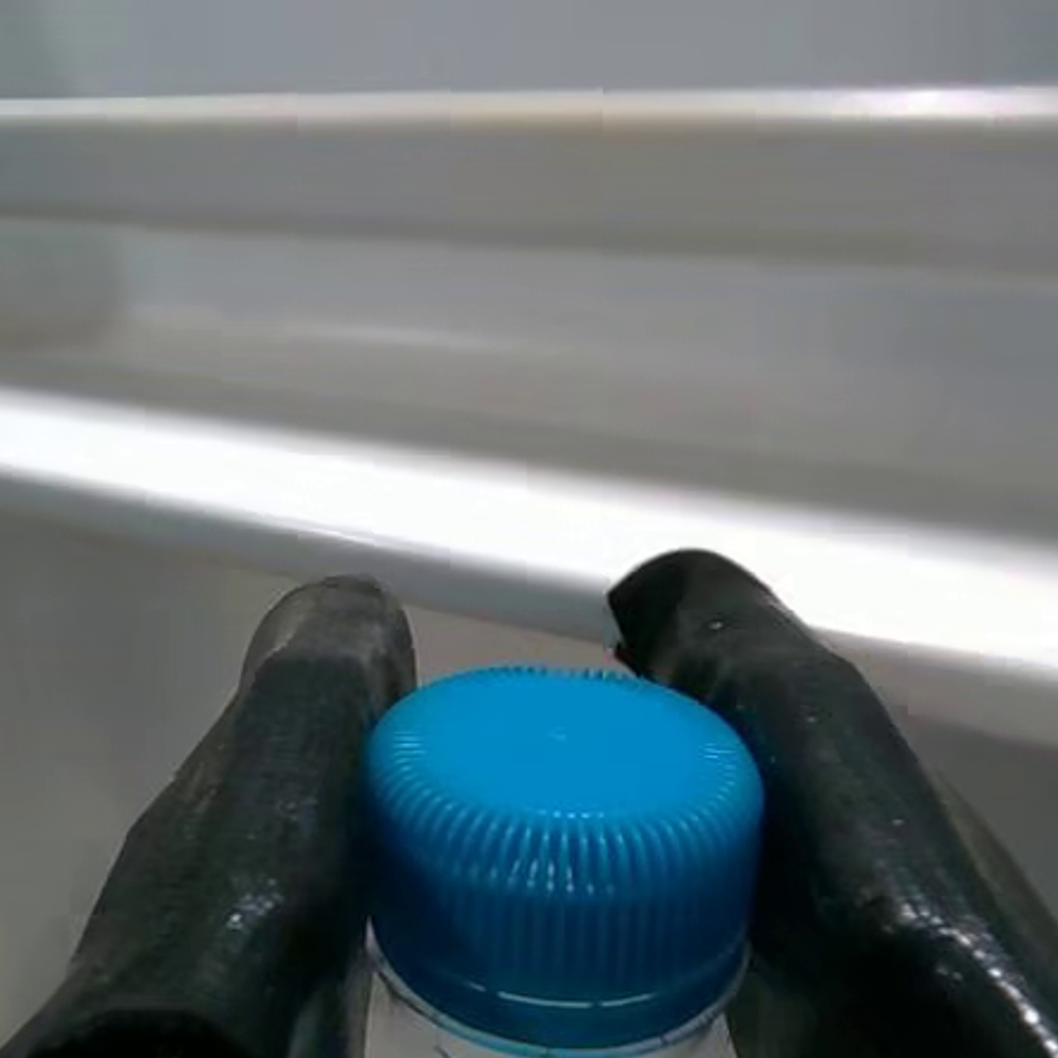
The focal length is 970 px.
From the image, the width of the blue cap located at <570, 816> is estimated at 25 mm.
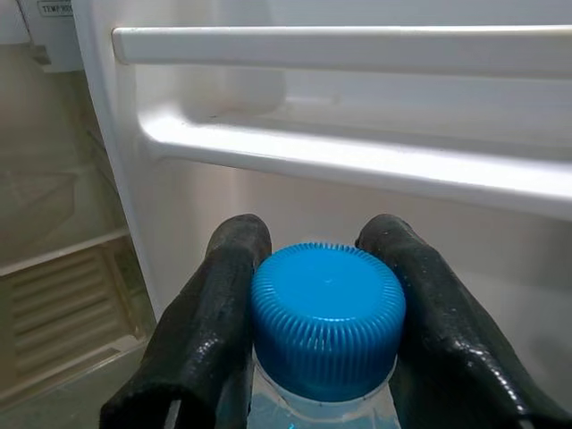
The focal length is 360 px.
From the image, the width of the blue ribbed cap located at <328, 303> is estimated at 26 mm.
